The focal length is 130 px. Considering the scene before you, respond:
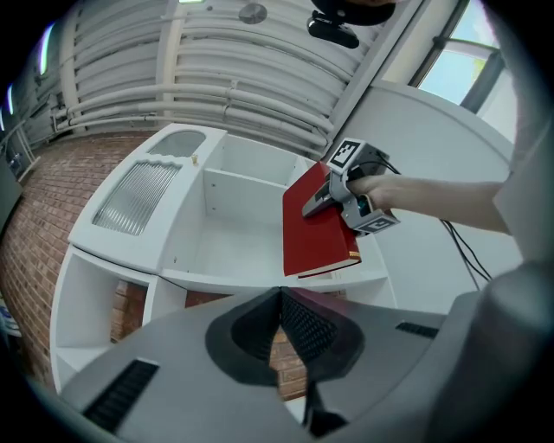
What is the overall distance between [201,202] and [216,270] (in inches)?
9.53

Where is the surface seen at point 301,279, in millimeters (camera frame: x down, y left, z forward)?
(136, -55, 286)

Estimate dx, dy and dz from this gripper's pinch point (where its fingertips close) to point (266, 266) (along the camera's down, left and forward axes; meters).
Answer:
(0.125, 0.054, 0.384)

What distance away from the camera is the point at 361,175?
20.0 centimetres

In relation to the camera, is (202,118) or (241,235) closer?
(241,235)

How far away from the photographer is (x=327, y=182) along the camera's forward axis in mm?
221

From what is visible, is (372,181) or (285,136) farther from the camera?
(285,136)

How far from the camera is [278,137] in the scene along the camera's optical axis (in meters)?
1.103

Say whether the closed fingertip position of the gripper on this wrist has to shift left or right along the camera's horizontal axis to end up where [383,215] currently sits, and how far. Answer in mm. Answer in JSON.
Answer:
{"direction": "right", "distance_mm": 124}

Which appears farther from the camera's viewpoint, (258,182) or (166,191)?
(258,182)

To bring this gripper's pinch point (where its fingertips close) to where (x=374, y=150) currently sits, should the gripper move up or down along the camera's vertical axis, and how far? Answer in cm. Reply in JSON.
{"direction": "up", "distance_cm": 17.0}

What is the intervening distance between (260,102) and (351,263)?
4.027 ft

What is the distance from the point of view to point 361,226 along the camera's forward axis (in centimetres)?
16.9

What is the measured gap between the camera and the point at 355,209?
177 mm

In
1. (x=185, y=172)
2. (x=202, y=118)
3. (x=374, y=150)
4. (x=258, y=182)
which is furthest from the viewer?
(x=202, y=118)

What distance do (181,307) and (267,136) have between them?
4.322 feet

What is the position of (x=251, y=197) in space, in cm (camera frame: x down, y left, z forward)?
(-8.6, 9.5, 46.1)

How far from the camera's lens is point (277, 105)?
85.6 cm

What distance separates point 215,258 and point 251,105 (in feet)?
4.035

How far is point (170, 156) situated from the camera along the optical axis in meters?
0.318

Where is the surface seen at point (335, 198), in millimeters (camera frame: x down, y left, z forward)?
(-38, -94, 201)

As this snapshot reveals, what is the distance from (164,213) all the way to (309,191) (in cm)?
32.8

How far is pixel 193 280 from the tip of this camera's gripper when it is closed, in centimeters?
18.9

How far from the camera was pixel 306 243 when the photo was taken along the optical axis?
265mm

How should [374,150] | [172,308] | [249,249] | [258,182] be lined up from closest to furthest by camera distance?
1. [374,150]
2. [172,308]
3. [258,182]
4. [249,249]

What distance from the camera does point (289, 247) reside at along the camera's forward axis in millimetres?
306

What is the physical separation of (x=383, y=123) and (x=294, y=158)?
0.861 m
